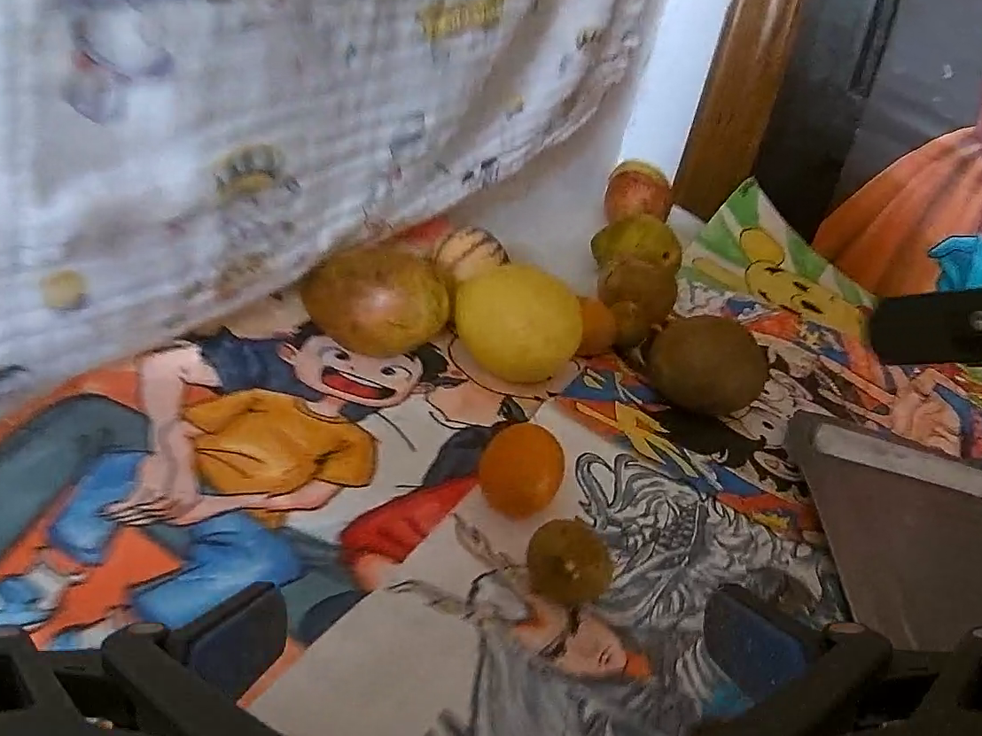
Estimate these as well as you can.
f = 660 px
After a horizontal flip of this frame, like a selfie preview, where would the metal tray at (940, 548) appear: left or right?
[A] left
[B] right
[A] left

Turned a quarter turn counterclockwise, would the cartoon drawing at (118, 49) sit above the small orange fruit at (522, 464) in the picture?
[A] yes
[B] no
[B] no

Suppose both were swapped for identical balls at the same spots. Which ball would appear tinier, the small orange fruit at (522, 464) or the cartoon drawing?
[A] the small orange fruit
[B] the cartoon drawing
[A] the small orange fruit

If the small orange fruit at (522, 464) were pushed toward the right edge of the photo, would it get horizontally farther from the cartoon drawing?
[A] yes
[B] no
[A] yes

Scrolling through this picture from its upper end, which of the cartoon drawing or the small orange fruit at (522, 464) do you come across first?
[A] the small orange fruit
[B] the cartoon drawing
[B] the cartoon drawing

A shout from the camera bounces off each object. Which of the cartoon drawing or the small orange fruit at (522, 464) sends its echo back quicker?
[A] the cartoon drawing
[B] the small orange fruit
[A] the cartoon drawing

